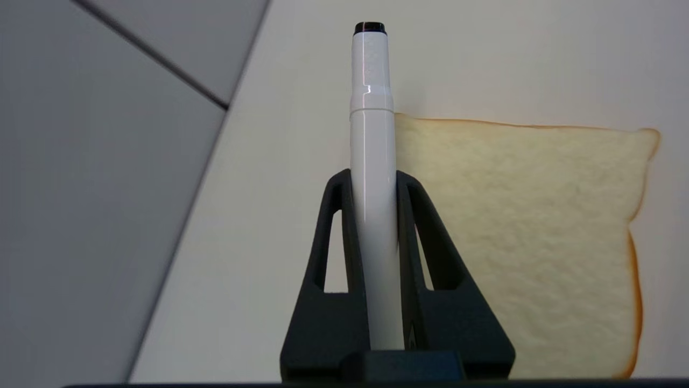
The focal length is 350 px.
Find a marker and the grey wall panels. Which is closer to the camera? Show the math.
Marker: at (372, 188), depth ~ 12.1 cm
Grey wall panels: at (81, 188), depth ~ 17.1 cm
Compare the depths: 12.1 < 17.1
Answer: marker
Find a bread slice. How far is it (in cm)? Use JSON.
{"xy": [527, 243], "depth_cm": 14.0}
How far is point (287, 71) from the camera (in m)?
0.23
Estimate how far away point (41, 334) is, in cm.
17.0
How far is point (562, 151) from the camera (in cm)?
14.3
